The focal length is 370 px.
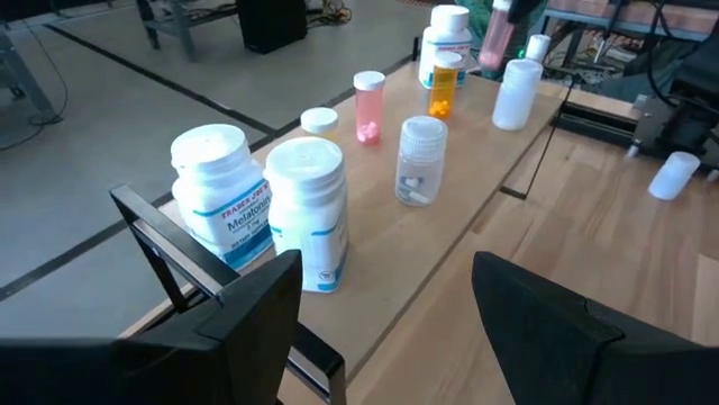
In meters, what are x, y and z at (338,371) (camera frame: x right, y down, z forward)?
(-0.010, 0.074, 0.161)

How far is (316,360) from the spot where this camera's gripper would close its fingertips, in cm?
7.5

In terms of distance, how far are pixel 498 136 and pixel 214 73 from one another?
3.087m

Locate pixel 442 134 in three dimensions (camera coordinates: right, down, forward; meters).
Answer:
(0.055, -0.048, 0.247)

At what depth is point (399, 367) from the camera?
1.104 ft

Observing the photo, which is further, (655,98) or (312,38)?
(312,38)

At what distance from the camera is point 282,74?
2.940 m

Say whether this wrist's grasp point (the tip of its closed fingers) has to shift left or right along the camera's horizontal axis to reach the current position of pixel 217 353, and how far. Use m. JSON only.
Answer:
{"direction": "left", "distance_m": 0.032}

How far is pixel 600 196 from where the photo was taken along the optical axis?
516 mm

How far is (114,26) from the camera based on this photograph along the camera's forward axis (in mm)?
3837

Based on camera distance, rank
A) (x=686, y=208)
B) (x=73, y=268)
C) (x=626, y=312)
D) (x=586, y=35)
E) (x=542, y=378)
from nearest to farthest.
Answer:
(x=542, y=378) → (x=626, y=312) → (x=686, y=208) → (x=73, y=268) → (x=586, y=35)

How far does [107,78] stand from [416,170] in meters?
3.489

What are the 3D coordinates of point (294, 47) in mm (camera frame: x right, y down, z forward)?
(-628, -1480, 3407)

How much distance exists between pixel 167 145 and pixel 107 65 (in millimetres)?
1597

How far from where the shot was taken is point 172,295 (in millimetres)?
336

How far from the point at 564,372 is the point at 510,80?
32.9cm

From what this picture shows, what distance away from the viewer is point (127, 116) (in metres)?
2.425

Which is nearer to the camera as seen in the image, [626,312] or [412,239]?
[412,239]

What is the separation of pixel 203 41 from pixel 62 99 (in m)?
1.365

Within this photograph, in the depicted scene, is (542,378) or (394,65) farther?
(394,65)

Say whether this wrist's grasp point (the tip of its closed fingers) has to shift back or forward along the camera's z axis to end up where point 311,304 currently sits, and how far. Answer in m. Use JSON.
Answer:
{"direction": "forward", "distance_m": 0.107}

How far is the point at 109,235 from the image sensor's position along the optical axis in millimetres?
1613

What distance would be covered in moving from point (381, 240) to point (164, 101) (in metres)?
2.830

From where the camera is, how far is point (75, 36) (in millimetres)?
3588

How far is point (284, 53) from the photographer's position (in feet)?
10.769

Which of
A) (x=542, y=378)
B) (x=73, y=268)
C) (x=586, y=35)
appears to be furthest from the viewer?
(x=586, y=35)

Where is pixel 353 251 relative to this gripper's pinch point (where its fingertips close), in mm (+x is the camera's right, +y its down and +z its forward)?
(-16, 12, 139)
